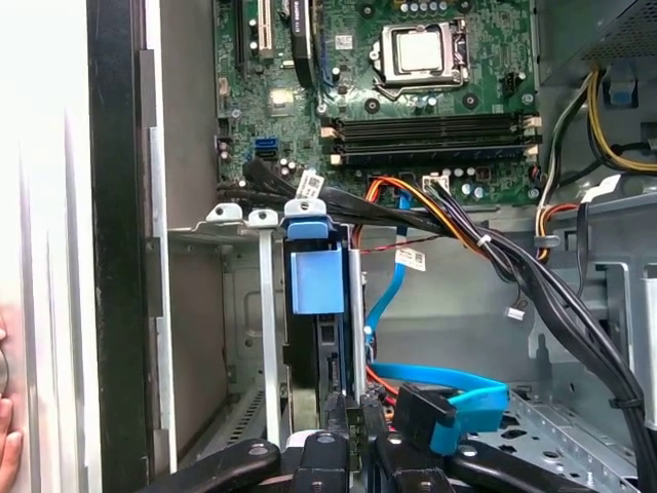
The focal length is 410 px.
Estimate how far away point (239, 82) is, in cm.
31.3
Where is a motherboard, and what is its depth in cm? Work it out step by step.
Pixel: (356, 91)
Edge pixels: (217, 102), (537, 102)
Apparent size = 537 - 217 = 320 px
Actual size ≈ 24.5 cm
Depth = focal length * actual size / apparent size = 410 * 24.5 / 320 = 31.4 cm
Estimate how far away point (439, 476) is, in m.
0.09
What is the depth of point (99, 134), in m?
0.16
